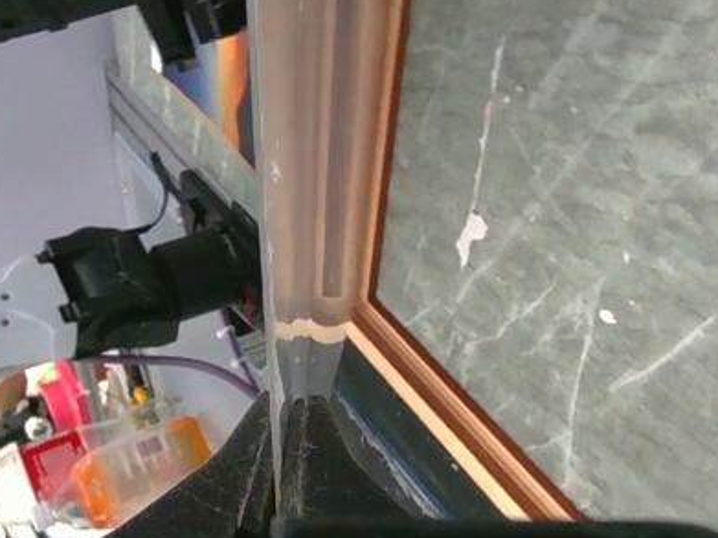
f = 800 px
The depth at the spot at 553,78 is 308 mm.
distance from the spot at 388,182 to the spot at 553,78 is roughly 135 mm
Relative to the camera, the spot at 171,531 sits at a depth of 78 mm.
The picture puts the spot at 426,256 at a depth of 414 mm.
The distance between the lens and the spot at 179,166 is 707 mm.
